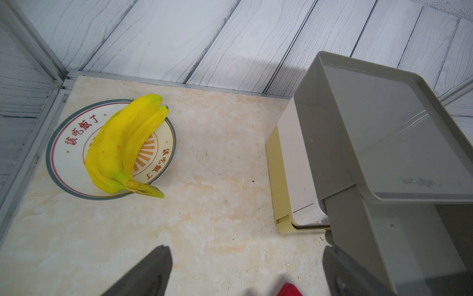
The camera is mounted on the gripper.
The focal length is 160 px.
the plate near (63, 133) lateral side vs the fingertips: Left
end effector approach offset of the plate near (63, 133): 21.7cm
